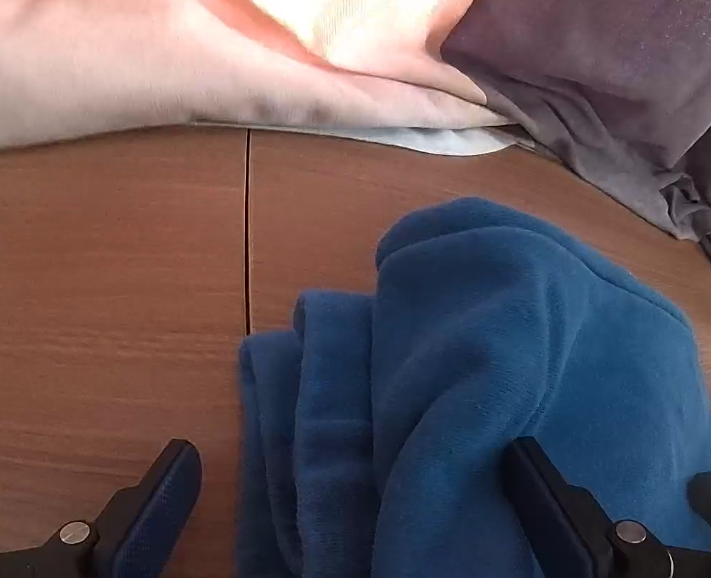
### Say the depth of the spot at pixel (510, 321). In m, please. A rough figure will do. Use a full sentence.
The spot at pixel (510, 321) is at a depth of 0.10 meters.

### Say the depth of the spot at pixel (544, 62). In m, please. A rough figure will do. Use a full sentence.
The spot at pixel (544, 62) is at a depth of 0.27 meters.

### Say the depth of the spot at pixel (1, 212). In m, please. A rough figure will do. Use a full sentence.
The spot at pixel (1, 212) is at a depth of 0.14 meters.

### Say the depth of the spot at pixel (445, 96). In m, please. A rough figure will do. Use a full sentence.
The spot at pixel (445, 96) is at a depth of 0.28 meters.

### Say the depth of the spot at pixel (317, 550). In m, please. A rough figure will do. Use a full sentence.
The spot at pixel (317, 550) is at a depth of 0.09 meters.

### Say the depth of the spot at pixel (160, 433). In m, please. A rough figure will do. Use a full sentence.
The spot at pixel (160, 433) is at a depth of 0.12 meters.

